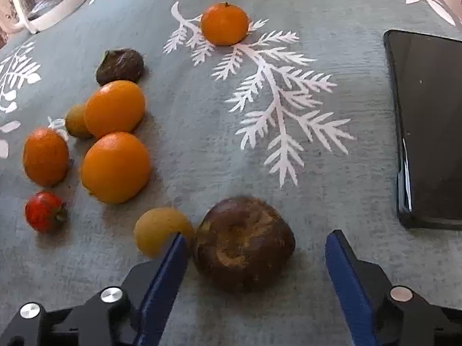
1. In image coordinates where x increases rightward, what sign, negative or positive, does the horizontal displacement from the dark brown round fruit at (244,243) to the black phone at (458,180) have?
Positive
2. Which horizontal direction in the camera image points from the black phone at (458,180) toward the yellow-green fruit at (153,228): left or right?
Left
3. If someone accidentally deleted half the image and the yellow-green fruit at (153,228) vanished, which half went, left or right?
Left
